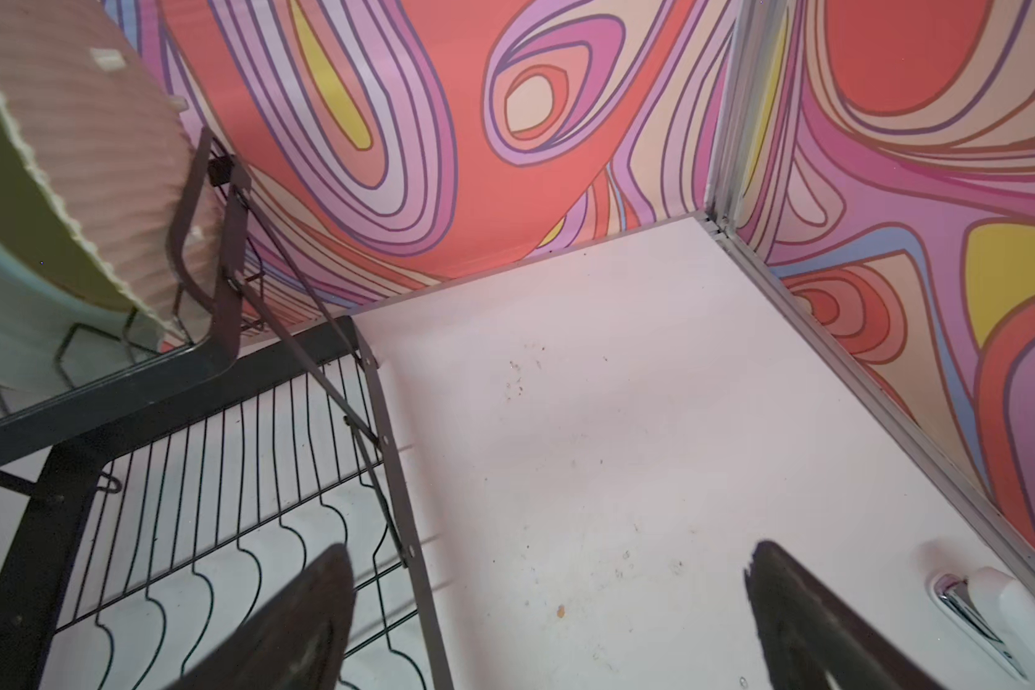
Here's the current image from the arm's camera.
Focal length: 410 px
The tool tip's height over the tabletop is twenty-six centimetres.
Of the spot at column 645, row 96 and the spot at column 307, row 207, the spot at column 645, row 96 is higher.
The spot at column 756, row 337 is zero centimetres above the tabletop.
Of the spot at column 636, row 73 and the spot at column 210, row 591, the spot at column 210, row 591 is lower.
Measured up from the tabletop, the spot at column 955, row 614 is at zero centimetres.
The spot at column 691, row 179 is three centimetres above the tabletop.
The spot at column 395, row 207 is ten centimetres above the tabletop.
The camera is thirty-six centimetres above the tabletop.
